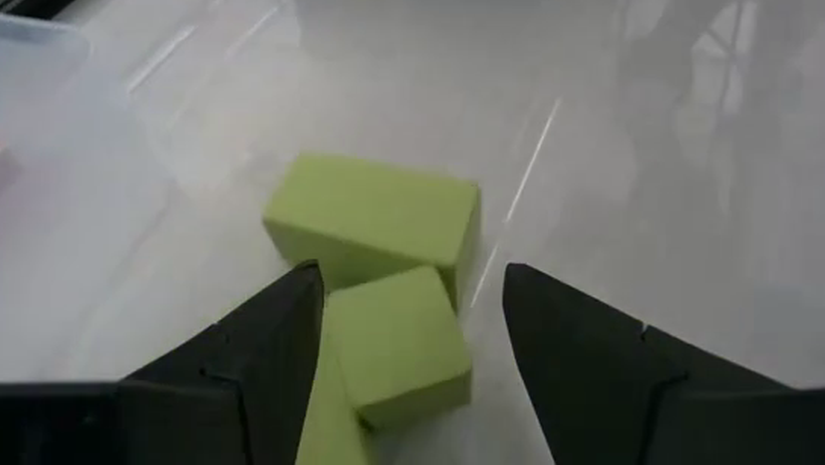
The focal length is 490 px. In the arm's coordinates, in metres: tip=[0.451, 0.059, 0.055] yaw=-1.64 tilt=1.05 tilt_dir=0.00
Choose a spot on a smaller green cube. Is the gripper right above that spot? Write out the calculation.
Smaller green cube: pixel (397, 344)
Where the gripper would land: (420, 314)
Error right in the picture ≈ -0.006 m
Error up in the picture ≈ -0.007 m
Picture right, in the arm's axes = (cos(yaw), sin(yaw)) = (cos(-1.64), sin(-1.64)) = (-0.069, -0.998)
Picture up, in the arm's axes = (-sin(yaw), cos(yaw)) = (0.998, -0.069)
Move = error right × picture right + error up × picture up = -0.006 × (-0.069, -0.998) + (-0.007) × (0.998, -0.069) = (-0.007, 0.006) m
Goal = tip + move = (0.451, 0.059) + (-0.007, 0.006) = (0.444, 0.065) m
Length of the move = √((-0.007)² + 0.006²) = 0.009 m
Lined up (within 0.02 m)? 0.009 < 0.02, so yes
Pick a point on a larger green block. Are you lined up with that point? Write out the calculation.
Larger green block: pixel (374, 224)
Where the gripper would land: (420, 314)
Error right in the picture ≈ -0.011 m
Error up in the picture ≈ 0.026 m
Picture right, in the arm's axes = (cos(yaw), sin(yaw)) = (cos(-1.64), sin(-1.64)) = (-0.069, -0.998)
Picture up, in the arm's axes = (-sin(yaw), cos(yaw)) = (0.998, -0.069)
Move = error right × picture right + error up × picture up = -0.011 × (-0.069, -0.998) + 0.026 × (0.998, -0.069) = (0.027, 0.009) m
Goal = tip + move = (0.451, 0.059) + (0.027, 0.009) = (0.478, 0.068) m
Length of the move = √(0.027² + 0.009²) = 0.028 m
Lined up (within 0.02 m)? 0.028 ≥ 0.02, so no
